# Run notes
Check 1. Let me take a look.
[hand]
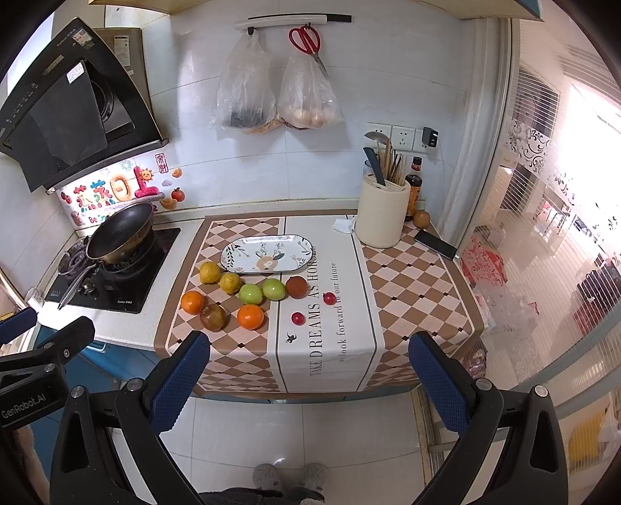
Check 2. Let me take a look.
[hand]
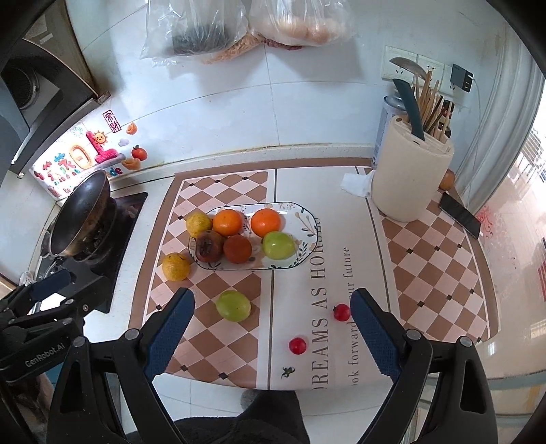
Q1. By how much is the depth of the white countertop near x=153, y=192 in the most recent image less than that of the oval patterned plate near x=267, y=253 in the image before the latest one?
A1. 130 mm

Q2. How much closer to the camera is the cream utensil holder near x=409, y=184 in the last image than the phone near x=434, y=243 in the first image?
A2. 410 mm

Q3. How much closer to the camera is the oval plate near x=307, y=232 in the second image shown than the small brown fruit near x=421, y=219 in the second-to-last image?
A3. 368 mm

